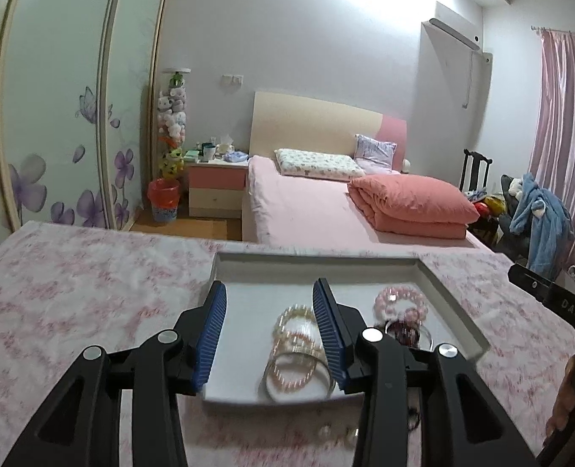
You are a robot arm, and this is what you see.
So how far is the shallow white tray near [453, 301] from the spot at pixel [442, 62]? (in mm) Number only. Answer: 2940
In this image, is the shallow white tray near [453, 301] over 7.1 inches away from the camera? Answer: yes
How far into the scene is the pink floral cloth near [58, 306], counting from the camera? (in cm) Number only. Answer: 21.8
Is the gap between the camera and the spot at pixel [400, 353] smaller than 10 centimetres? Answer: yes
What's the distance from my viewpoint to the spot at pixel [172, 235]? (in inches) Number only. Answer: 68.9
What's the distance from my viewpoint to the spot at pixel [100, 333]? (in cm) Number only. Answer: 21.3
